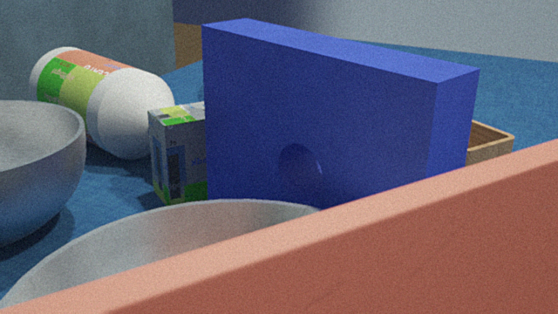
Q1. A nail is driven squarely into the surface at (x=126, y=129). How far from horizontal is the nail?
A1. 1°.

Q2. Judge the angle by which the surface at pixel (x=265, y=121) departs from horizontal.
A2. 90°.

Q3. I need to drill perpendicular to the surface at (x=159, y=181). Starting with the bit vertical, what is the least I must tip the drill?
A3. 90°.

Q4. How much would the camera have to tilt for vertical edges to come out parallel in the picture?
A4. 24°.

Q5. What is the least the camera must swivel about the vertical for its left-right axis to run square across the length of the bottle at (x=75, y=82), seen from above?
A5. 46°.

